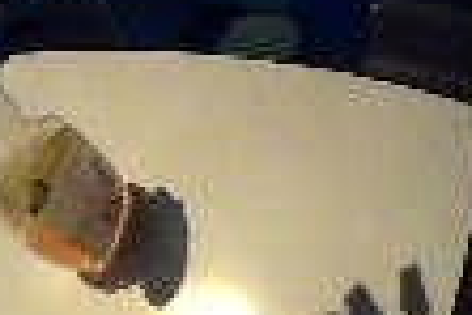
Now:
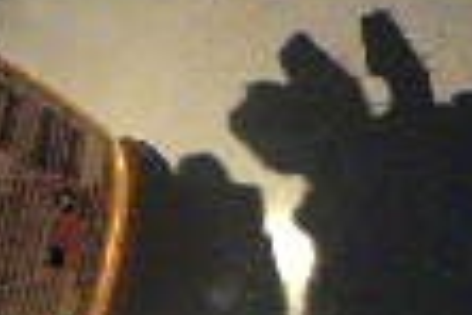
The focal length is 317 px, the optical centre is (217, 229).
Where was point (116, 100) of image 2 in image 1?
[123, 166]
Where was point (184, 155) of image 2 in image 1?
[154, 190]
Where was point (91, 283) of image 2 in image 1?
[114, 233]
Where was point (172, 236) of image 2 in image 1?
[147, 218]
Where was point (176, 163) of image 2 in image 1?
[150, 193]
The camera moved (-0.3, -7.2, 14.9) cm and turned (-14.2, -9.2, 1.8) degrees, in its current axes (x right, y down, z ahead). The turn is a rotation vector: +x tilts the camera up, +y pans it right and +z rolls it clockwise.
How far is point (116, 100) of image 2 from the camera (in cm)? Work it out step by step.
Same point in image 1: (123, 166)
Lens distortion: too large to triangulate
Depth by eye ≈ 12.8 cm
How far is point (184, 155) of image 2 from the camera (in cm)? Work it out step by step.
Same point in image 1: (154, 190)
Lens distortion: small
With the camera's turn undone = (154, 190) rotated by (14.2, 9.2, -1.8) degrees = (201, 109)
Parallax in y = 109 − 155 = -46 px
Pixels from centre = 109 − 229 = -120 px
Depth = (focal length × move down − pixels from centre × move ahead) ÷ parallax = (317 × (-7.2) − (-120) × 14.9) ÷ (-46) = (-2282.4 − (-1788)) ÷ (-46) = -494.4 ÷ (-46) = 10.7 cm
